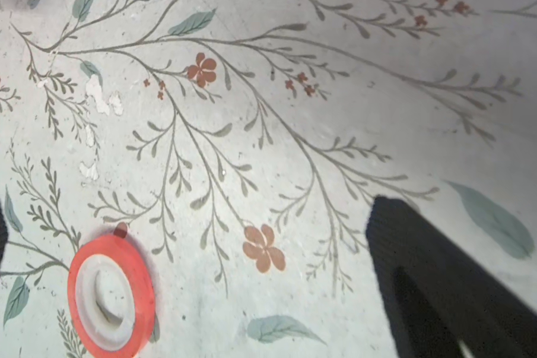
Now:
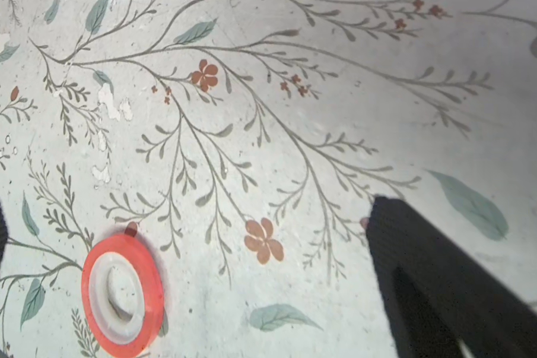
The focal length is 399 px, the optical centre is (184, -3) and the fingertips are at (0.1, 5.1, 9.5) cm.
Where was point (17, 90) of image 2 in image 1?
out of view
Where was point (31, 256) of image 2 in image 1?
[14, 253]
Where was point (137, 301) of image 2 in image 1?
[126, 304]
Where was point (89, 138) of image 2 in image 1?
[76, 132]
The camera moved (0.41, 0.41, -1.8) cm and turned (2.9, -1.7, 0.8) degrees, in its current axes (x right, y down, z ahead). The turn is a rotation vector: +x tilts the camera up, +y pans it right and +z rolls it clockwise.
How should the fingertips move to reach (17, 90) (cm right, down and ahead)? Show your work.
Match in image 1: out of view, so can't triangulate
Depth by eye ≈ 29.8 cm
Right of the camera ≈ -12.5 cm
Down from the camera ≈ 6.5 cm
Offset = (right, down, depth) - fingertips = (-12.5, 6.5, 29.8) - (0.1, 5.1, 9.5) = (-12.6, 1.4, 20.3) cm
Between the fingers? no
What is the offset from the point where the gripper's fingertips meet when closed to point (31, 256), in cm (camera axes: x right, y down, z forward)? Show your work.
Match in image 1: (14, 253)
Lens distortion: small
Corrected for the turn = (14, 253) rotated by (-2.9, 1.7, -0.8) degrees = (26, 281)
Disparity in y = 281 - 256 = 25 px
Pixels from centre = 281 - (-3) = 284 px
Depth = (focal length * move down - pixels from centre * move ahead) / disparity = (399 * 0.41 - 284 * (-1.8)) / 25 = (163.59 - (-511.2)) / 25 = 674.79 / 25 = 27.0 cm
Right of the camera ≈ -10.4 cm
Down from the camera ≈ 16.4 cm
Offset = (right, down, depth) - fingertips = (-10.4, 16.4, 27.0) - (0.1, 5.1, 9.5) = (-10.5, 11.3, 17.5) cm
Between the fingers? no
